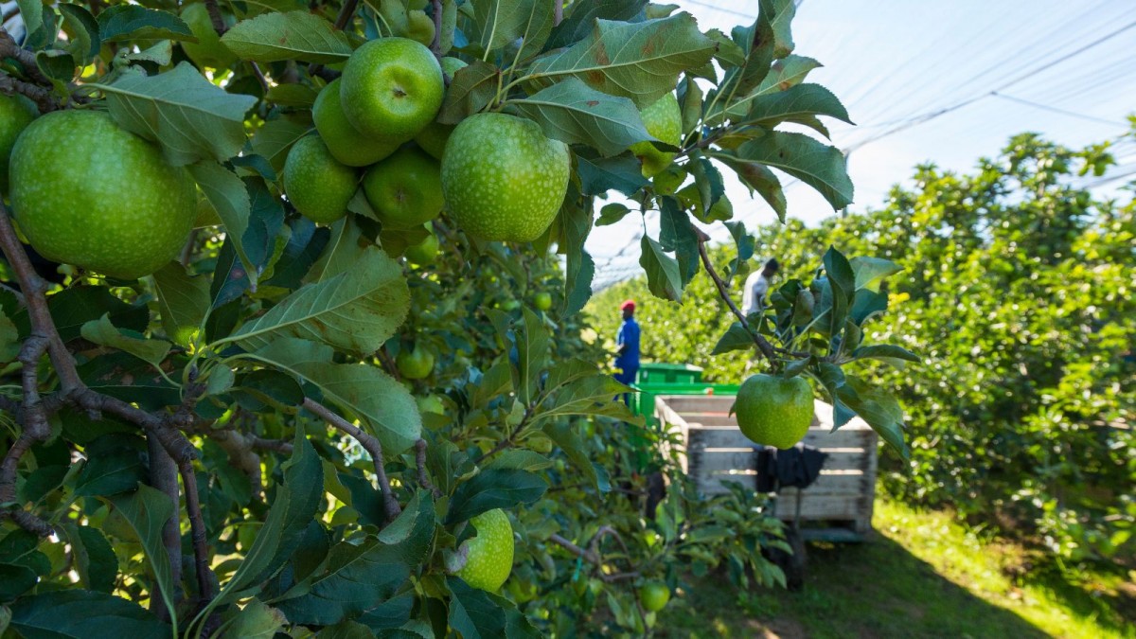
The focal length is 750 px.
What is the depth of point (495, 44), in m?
0.370
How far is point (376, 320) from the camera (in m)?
0.353
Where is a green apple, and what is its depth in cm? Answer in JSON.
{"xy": [100, 194], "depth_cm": 32.2}
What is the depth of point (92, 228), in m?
0.325
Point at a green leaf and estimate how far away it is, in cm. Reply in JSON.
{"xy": [629, 58], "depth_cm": 35.1}
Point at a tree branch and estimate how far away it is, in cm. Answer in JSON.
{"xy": [732, 306], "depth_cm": 50.2}
